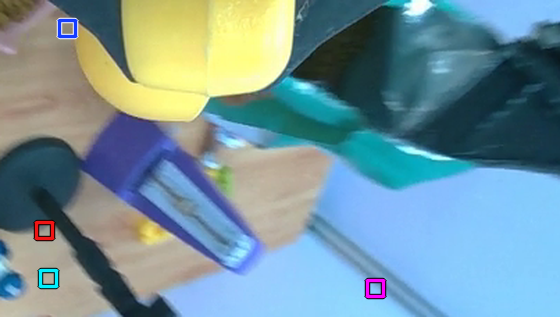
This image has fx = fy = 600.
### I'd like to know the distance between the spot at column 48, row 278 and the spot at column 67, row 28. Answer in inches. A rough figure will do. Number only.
12

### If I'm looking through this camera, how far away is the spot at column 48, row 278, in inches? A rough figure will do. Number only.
26

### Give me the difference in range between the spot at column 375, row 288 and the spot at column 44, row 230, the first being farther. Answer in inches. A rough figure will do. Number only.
17

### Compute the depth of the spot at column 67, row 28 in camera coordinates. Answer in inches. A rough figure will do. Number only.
20

